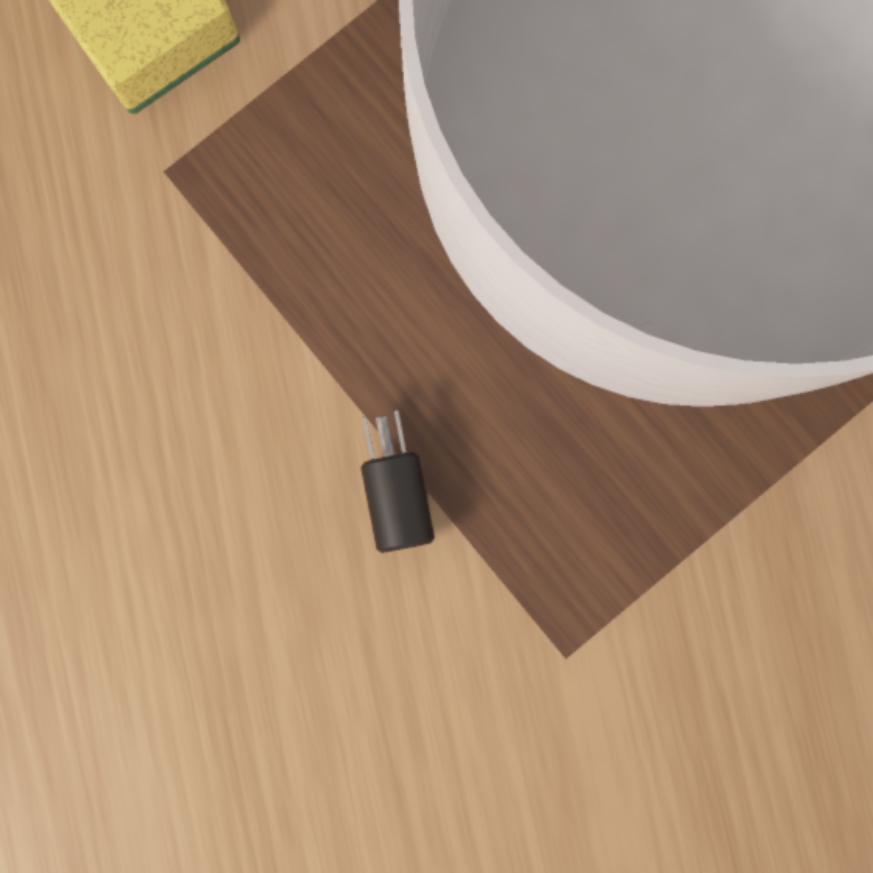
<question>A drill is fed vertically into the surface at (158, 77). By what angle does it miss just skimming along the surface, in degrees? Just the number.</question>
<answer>0</answer>
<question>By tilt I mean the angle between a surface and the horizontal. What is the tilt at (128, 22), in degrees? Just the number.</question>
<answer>0</answer>
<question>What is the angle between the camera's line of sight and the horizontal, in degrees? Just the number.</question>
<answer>86</answer>
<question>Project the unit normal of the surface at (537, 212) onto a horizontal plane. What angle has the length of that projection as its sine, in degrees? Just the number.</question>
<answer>0</answer>
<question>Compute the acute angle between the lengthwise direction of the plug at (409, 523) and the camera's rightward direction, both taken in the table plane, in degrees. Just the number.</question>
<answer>79</answer>
